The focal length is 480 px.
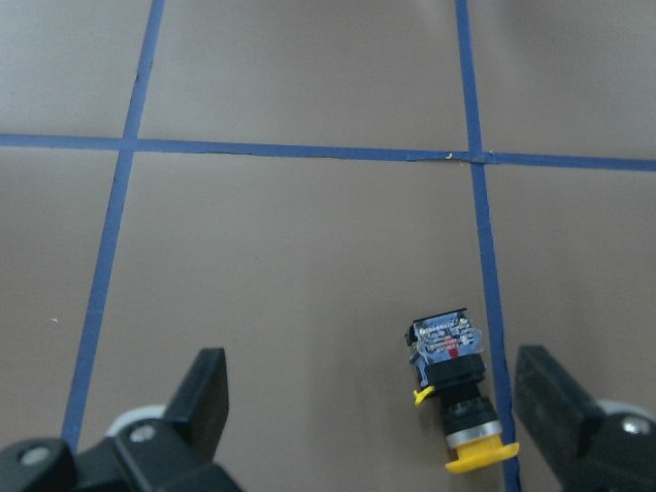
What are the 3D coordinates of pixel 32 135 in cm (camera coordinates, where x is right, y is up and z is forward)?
(-20.2, 7.6, 33.2)

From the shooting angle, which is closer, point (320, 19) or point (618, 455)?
point (618, 455)

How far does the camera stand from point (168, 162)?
0.329 meters

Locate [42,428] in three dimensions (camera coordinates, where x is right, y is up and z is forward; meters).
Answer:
(-0.153, -0.098, 0.260)

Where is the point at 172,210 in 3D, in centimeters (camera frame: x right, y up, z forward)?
(-10.1, 2.3, 31.4)

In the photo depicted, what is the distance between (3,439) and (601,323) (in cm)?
34.8

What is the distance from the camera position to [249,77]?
1.180ft

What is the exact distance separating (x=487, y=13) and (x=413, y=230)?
0.212m

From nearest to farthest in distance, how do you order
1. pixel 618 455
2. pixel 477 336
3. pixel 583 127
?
1. pixel 618 455
2. pixel 477 336
3. pixel 583 127

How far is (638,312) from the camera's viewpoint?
300 millimetres

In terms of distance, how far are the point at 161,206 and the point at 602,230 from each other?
0.294 meters

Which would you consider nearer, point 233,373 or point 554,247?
point 233,373

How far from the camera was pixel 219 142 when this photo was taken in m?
0.336

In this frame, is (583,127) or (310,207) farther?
(583,127)

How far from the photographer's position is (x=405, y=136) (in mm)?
345

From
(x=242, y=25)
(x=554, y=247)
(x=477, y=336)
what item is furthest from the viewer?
(x=242, y=25)

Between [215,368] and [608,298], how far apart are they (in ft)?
0.881

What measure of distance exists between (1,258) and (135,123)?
0.399 ft

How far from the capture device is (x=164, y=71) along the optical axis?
0.358 m

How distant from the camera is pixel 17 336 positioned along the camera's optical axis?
278 mm

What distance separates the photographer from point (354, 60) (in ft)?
1.217

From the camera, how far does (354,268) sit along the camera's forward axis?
0.304m

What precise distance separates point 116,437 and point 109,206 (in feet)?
0.801
